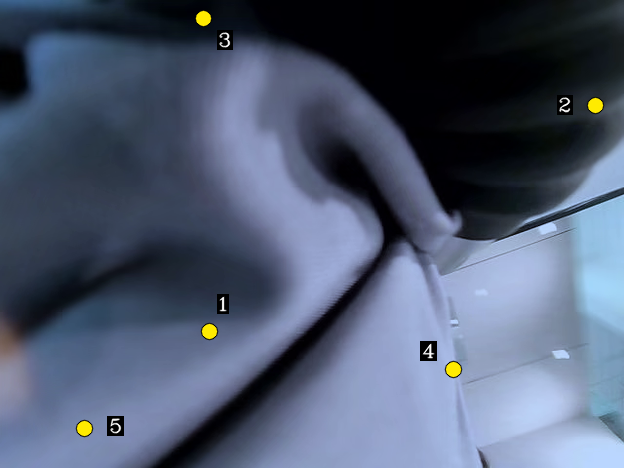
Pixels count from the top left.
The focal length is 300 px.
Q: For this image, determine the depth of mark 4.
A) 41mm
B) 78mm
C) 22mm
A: B
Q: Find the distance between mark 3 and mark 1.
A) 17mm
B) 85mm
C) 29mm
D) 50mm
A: D
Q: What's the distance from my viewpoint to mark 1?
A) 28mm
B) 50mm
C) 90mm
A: B
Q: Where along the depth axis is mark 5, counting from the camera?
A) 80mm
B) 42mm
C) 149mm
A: B
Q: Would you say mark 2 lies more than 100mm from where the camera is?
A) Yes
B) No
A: B
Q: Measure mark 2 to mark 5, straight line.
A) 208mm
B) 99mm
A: B
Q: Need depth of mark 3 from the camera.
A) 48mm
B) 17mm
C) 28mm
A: A
